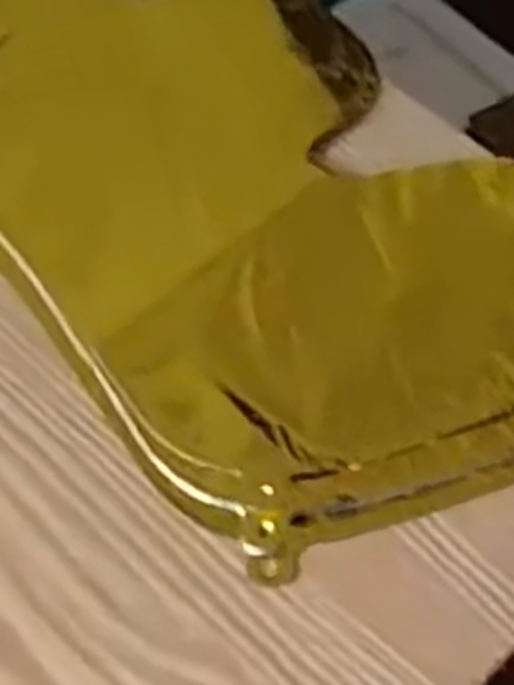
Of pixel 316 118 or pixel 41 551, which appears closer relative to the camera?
pixel 41 551

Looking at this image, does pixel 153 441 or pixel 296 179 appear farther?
pixel 296 179

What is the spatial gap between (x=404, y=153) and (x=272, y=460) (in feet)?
0.539

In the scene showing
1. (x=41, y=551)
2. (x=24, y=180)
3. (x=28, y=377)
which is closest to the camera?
(x=41, y=551)

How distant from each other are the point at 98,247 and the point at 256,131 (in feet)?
0.283

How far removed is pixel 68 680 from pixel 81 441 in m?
0.085

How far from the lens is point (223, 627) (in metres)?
0.364

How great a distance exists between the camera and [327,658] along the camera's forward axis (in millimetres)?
358

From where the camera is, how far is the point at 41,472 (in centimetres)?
39.3

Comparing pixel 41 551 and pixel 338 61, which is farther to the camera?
pixel 338 61

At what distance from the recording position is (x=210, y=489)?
1.269 feet

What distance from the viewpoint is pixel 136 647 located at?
359mm

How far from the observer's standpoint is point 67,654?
357 millimetres

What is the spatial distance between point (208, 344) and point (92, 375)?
0.043 metres

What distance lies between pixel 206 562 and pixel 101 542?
1.41 inches

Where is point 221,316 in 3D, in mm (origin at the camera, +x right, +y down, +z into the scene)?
(-13, -9, 424)

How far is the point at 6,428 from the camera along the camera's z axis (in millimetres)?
403

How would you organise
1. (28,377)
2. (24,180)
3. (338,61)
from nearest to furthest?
(28,377)
(24,180)
(338,61)

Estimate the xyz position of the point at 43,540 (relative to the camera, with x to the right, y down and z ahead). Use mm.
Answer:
(-71, 66, 379)

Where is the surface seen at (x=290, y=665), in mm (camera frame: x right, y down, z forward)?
(11, 102, 356)

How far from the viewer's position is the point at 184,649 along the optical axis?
1.179 ft

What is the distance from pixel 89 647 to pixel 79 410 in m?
0.087

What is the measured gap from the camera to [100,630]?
362 mm
